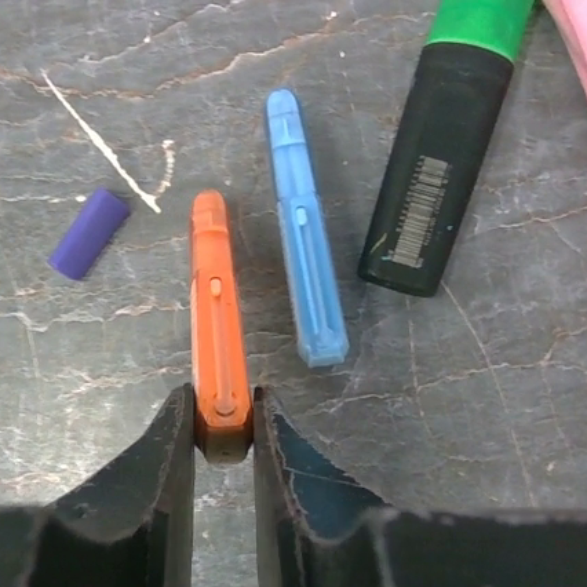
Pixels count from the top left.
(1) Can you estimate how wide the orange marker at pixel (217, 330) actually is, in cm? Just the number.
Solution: 1.2
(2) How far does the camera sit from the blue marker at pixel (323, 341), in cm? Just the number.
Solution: 15.9
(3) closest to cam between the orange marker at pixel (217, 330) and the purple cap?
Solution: orange marker
